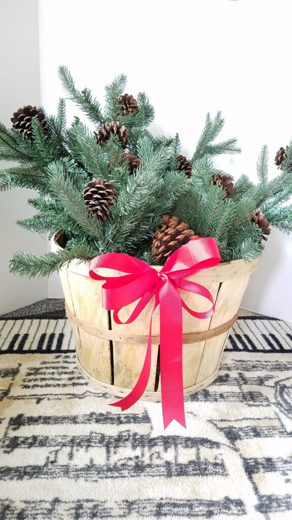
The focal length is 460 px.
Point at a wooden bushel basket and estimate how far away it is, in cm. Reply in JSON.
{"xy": [129, 342], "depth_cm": 85.0}
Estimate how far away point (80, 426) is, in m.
0.84
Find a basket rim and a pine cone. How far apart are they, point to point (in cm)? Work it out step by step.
Basket rim: pixel (207, 273), depth ≈ 79.2 cm
Pine cone: pixel (170, 237), depth ≈ 79.0 cm
Difference in the image plane ≈ 8.8 cm
Depth difference = 79.2 − 79.0 = 0.2 cm
Total distance = √(difference in the image plane² + depth difference²) = √(8.8² + 0.2²) = 8.8 cm
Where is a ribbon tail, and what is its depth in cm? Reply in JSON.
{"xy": [171, 355], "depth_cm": 78.1}
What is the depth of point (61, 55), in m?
1.17
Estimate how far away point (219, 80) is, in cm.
120.1
